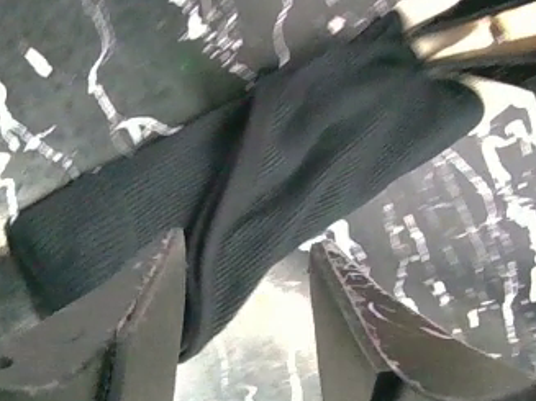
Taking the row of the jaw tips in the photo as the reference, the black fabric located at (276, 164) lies above it.
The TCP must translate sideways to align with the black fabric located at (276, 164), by 0.9 centimeters to the right.
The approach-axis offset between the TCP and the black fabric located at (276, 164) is 9.1 centimeters.
